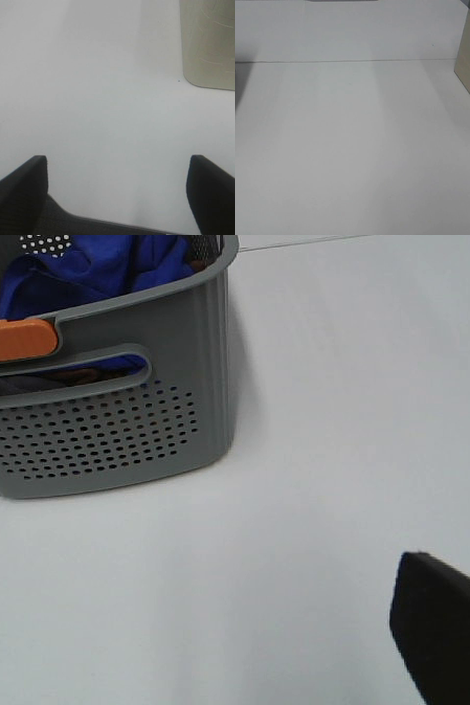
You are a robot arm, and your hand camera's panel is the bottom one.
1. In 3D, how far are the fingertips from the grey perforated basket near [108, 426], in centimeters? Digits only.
28
